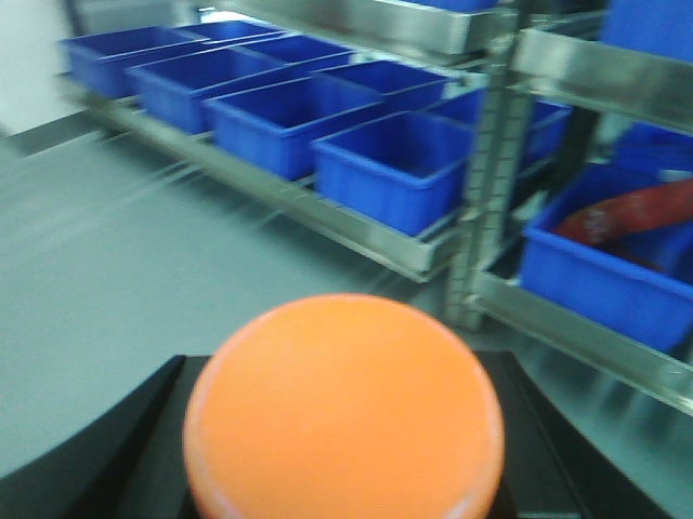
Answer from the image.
closer: point (515, 366) or the shelf located at (357, 222) - Point (515, 366).
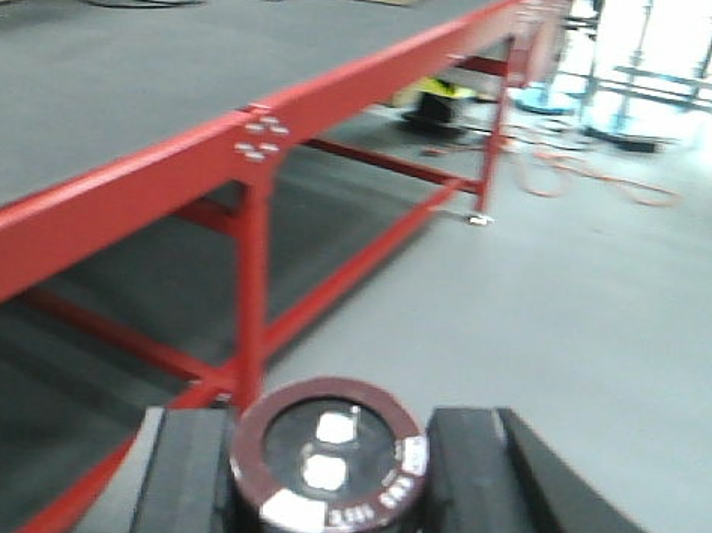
closer: the cylindrical capacitor located at (329, 473) or point (158, 201) - The cylindrical capacitor located at (329, 473).
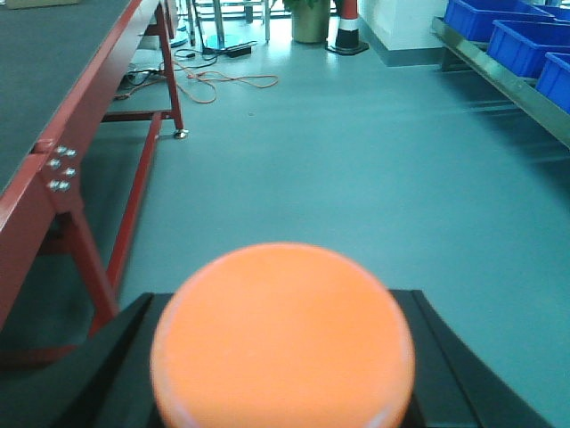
closer: point (519, 230) or the orange disc located at (282, 342) - The orange disc located at (282, 342).
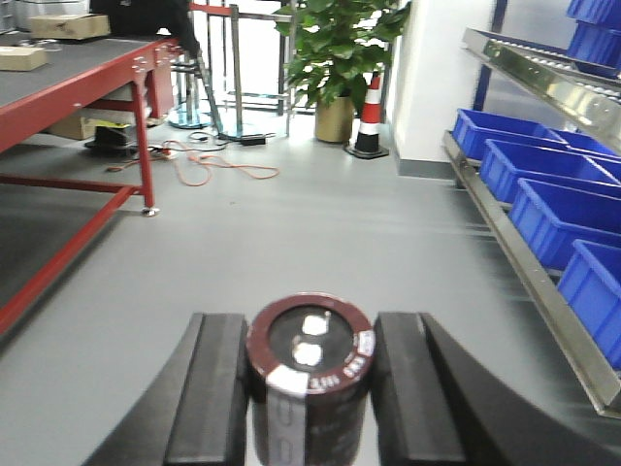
closer: point (206, 307) or the cylindrical capacitor located at (309, 383) - The cylindrical capacitor located at (309, 383).
